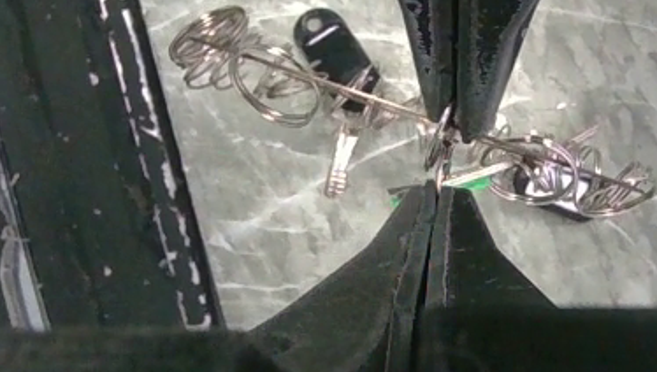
The depth of the spot at [74, 207] is 331 millimeters.
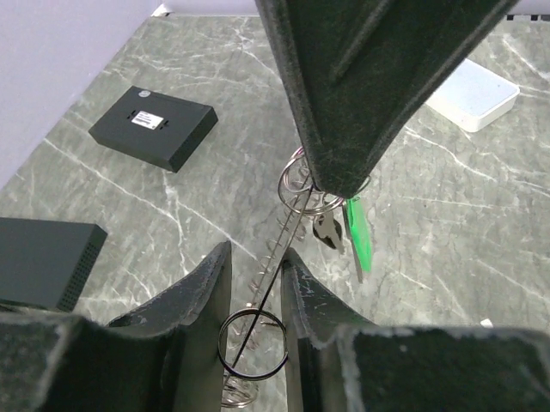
The depth of the spot at [244, 164] is 461 millimeters.
